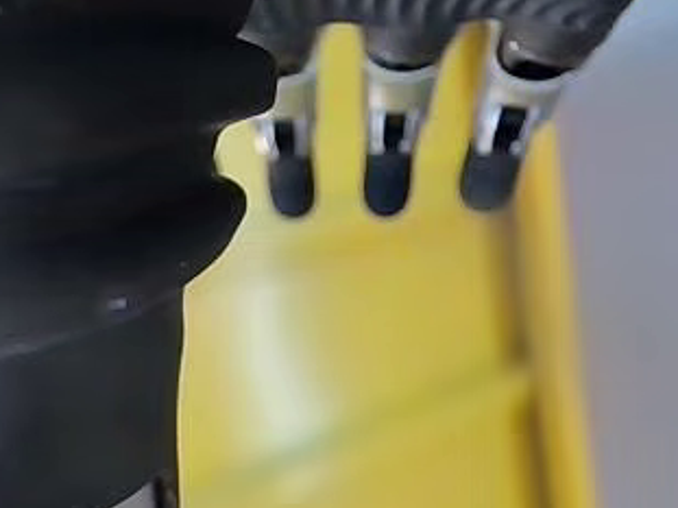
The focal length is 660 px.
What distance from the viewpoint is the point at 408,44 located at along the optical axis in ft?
0.40

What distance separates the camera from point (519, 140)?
0.17 metres

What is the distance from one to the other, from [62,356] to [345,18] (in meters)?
0.07

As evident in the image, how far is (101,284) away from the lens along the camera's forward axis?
0.06m

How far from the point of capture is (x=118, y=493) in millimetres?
71

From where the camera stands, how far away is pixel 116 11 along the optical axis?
0.181 feet

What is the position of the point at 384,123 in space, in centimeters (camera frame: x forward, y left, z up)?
(16.3, -1.1, 3.2)

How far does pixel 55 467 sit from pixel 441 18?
84mm

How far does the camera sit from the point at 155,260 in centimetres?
6.1

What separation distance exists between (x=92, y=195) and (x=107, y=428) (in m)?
0.03

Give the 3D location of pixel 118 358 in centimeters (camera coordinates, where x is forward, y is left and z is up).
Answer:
(6.7, 2.3, -1.1)

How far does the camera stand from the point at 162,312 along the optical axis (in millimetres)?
71

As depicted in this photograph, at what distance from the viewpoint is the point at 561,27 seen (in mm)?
108

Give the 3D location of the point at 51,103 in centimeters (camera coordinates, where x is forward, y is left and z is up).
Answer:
(5.0, 2.2, 1.2)

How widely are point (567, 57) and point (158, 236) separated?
0.09 m

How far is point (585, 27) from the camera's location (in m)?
0.11

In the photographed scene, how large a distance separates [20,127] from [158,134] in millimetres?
12
